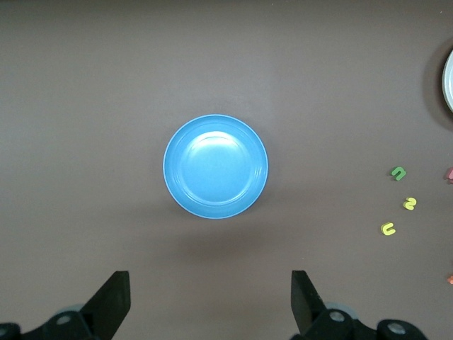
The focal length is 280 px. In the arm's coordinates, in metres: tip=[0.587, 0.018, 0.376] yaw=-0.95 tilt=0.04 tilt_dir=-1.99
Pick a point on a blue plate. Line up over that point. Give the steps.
Blue plate: at (216, 166)
Spot straight below the gripper: (219, 182)
Gap right in the image ≈ -0.006 m
Gap up in the image ≈ 0.031 m
Image right, in the arm's axes = (cos(yaw), sin(yaw)) = (cos(-0.95), sin(-0.95)) = (0.582, -0.813)
Image up, in the arm's axes = (-sin(yaw), cos(yaw)) = (0.813, 0.582)
Move = gap right × image right + gap up × image up = -0.006 × (0.582, -0.813) + 0.031 × (0.813, 0.582) = (0.022, 0.023) m
Target = tip + move = (0.587, 0.018) + (0.022, 0.023) = (0.609, 0.041) m
Distance to move = √(0.022² + 0.023²) = 0.032 m
Already lined up (within 0.02 m)? 0.032 ≥ 0.02, so no
